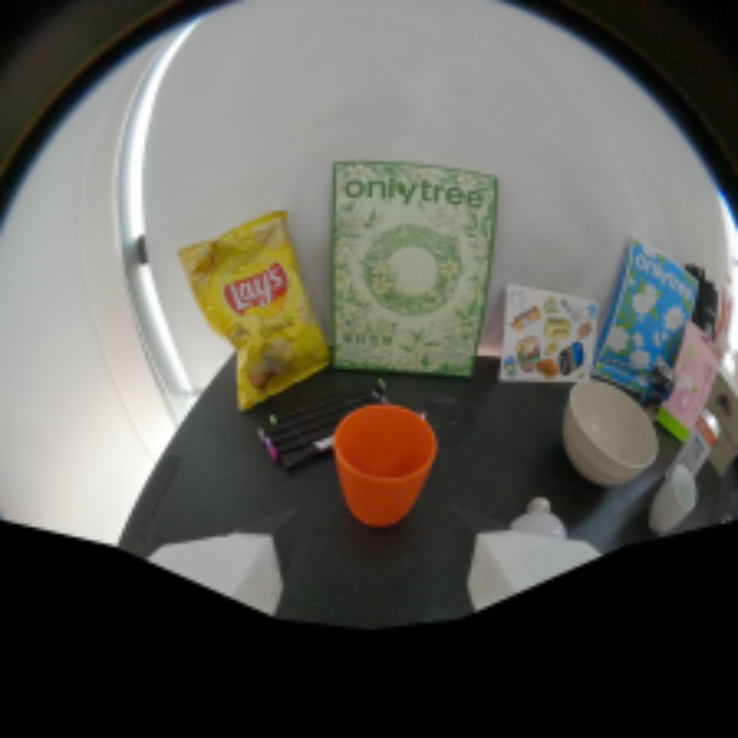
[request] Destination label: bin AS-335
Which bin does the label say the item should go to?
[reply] Bin AS-335
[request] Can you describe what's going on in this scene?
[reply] A dark table with a curved edge stands against a pale wall, seen through a wide fisheye lens with two white gripper tips at the bottom. An orange cup sits near the middle, with dark pens and a yellow Lay's bag to its left and a pale bowl to its right. Several printed packages or cards stand along the back, including a green one and a blue one that both say onlytree.
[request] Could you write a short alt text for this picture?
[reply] A fisheye view of a dark table holding a cup, a bowl, pens, a bag of chips and printed packages against a pale wall.
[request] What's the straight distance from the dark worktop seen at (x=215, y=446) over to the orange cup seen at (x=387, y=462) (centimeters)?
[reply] About 20.4 centimetres.
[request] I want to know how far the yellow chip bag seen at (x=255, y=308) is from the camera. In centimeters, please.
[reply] About 31.7 centimetres.
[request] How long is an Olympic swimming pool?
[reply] 50 metres
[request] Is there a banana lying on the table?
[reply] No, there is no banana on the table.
